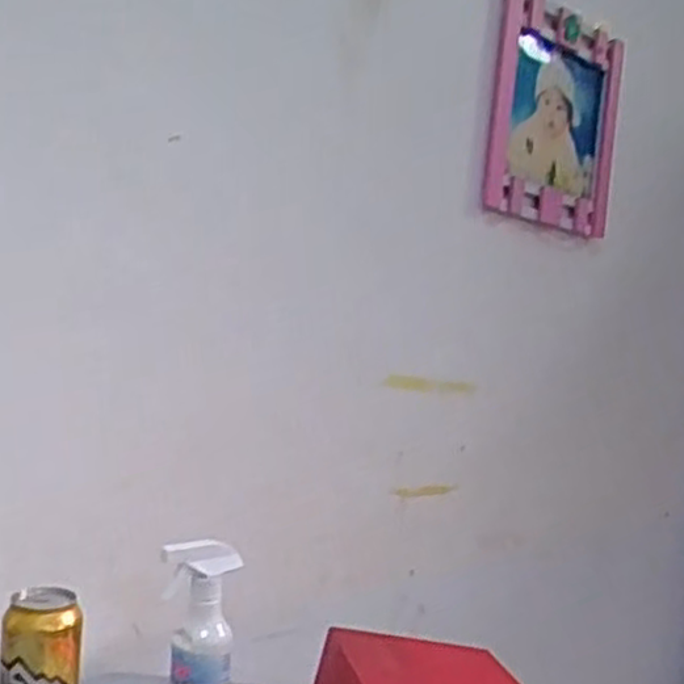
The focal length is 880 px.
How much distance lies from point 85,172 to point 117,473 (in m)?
0.354

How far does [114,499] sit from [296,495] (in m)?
0.282

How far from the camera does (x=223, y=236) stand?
112.7 centimetres

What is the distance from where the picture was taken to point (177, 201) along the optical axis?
3.518ft

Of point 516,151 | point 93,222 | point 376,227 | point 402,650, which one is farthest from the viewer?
point 516,151

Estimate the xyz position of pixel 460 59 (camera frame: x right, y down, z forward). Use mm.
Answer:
(178, -426, 1338)

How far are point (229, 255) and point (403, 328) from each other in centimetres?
33.4

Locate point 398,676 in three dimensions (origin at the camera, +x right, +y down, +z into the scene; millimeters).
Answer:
(53, 314, 827)

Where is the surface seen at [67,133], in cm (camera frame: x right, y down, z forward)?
(-29.6, -22.5, 95.7)

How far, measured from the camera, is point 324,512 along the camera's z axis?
1.276 meters

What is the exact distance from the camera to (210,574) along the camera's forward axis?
879 mm

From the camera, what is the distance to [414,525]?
1367mm

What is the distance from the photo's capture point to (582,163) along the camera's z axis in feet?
5.143

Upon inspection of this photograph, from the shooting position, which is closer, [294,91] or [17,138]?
[17,138]

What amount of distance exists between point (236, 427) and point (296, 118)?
417 millimetres

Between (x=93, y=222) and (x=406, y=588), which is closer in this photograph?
(x=93, y=222)

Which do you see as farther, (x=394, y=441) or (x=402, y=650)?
(x=394, y=441)

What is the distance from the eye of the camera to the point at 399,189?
4.261ft

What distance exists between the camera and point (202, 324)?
1.125 meters

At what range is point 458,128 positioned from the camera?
1.345m

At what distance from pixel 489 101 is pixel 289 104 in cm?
37.9

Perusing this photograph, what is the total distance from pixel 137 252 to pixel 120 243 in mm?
25

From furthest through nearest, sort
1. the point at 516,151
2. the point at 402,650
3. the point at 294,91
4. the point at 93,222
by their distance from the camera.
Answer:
the point at 516,151 → the point at 294,91 → the point at 93,222 → the point at 402,650
